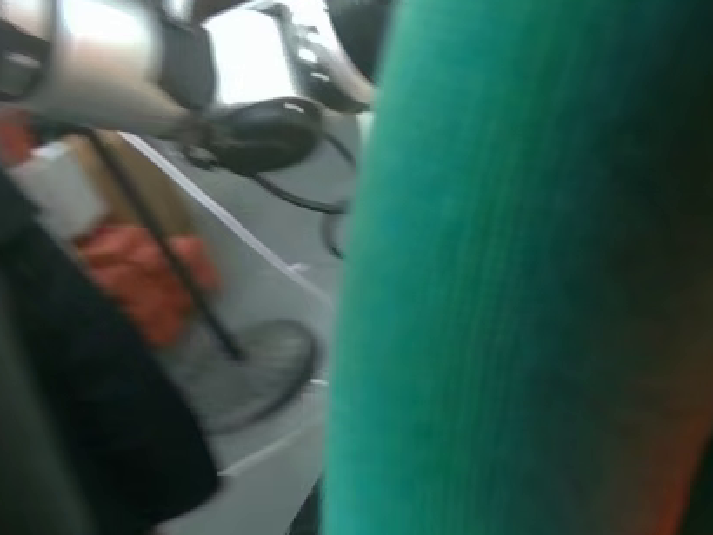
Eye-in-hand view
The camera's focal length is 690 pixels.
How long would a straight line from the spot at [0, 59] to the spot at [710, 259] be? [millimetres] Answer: About 289 millimetres
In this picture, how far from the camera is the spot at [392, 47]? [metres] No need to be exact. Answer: About 0.06 metres
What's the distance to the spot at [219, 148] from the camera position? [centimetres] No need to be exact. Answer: About 36 centimetres
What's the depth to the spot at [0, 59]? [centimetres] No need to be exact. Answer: About 28 centimetres
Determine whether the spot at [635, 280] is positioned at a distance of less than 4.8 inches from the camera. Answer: Yes
